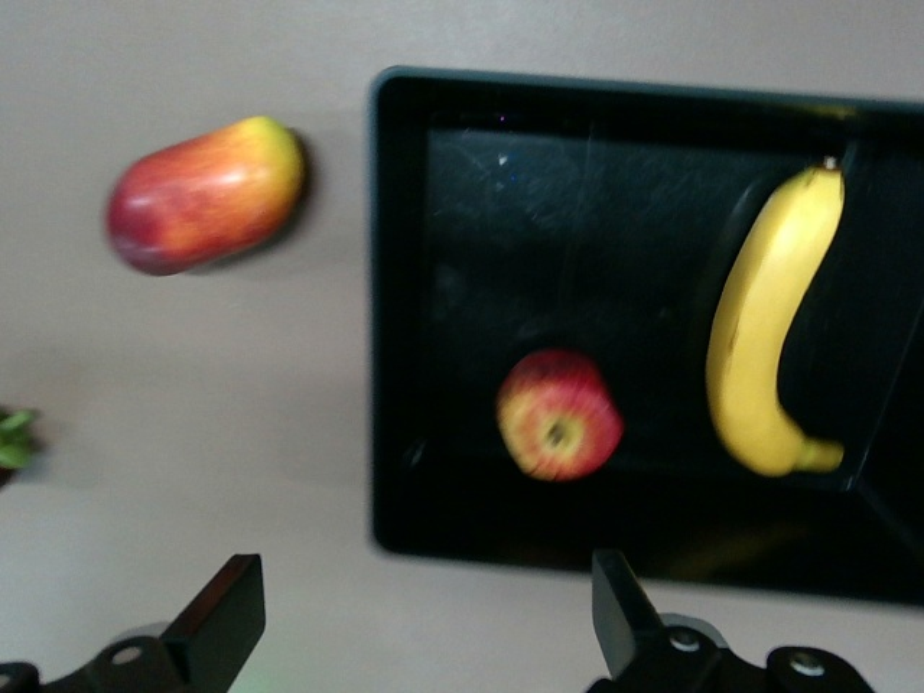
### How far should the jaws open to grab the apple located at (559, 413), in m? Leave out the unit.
0.064

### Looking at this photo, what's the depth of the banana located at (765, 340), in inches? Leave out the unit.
12.4

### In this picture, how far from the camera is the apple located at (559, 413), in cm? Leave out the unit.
30.7

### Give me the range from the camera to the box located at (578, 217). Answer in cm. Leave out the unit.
33.0

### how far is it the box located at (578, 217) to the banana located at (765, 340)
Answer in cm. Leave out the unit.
12.7

